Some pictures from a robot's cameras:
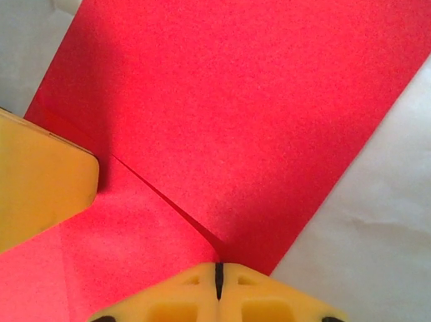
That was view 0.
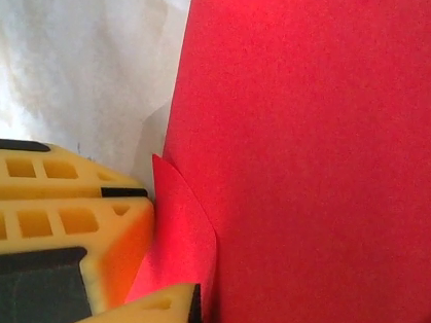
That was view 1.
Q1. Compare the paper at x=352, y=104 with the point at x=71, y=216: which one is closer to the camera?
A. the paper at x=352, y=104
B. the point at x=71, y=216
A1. A

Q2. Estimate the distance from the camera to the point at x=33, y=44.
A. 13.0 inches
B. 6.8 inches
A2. B

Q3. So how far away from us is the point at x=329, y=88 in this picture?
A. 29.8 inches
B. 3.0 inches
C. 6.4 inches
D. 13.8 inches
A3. B

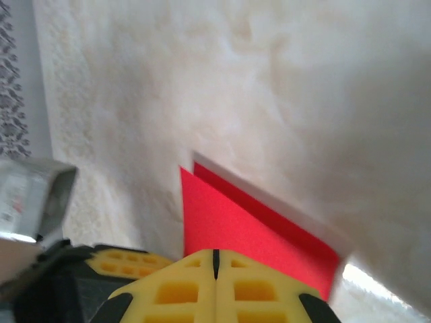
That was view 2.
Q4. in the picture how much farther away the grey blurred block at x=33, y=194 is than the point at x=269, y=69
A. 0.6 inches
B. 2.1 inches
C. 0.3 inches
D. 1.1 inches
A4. D

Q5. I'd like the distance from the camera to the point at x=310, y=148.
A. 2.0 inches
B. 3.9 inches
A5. B

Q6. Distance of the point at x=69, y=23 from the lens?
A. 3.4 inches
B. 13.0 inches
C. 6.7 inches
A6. B

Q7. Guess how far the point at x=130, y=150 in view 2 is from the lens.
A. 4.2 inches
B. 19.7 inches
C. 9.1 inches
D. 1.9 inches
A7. C

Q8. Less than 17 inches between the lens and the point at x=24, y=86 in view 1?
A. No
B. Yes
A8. B

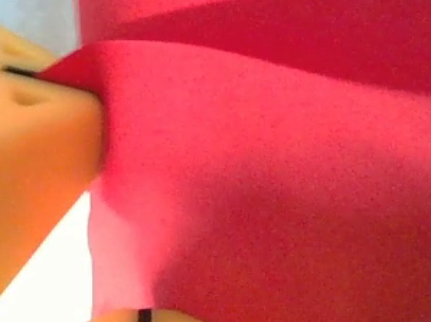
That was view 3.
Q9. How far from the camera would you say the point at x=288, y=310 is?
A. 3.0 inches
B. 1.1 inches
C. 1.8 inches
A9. A

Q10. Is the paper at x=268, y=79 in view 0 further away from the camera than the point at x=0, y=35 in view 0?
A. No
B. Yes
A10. A

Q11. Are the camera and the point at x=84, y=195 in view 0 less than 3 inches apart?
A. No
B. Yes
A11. A

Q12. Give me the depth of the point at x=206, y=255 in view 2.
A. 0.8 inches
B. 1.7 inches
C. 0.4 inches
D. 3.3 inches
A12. D

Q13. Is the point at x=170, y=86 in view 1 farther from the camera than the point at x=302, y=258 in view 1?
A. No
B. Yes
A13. B

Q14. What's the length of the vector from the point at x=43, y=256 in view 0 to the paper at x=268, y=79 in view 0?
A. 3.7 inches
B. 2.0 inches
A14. A

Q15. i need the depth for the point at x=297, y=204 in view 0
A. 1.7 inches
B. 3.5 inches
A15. B

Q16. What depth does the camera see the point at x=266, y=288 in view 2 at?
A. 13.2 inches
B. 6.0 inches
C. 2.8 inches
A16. C

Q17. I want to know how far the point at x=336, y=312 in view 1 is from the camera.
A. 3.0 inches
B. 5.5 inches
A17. A

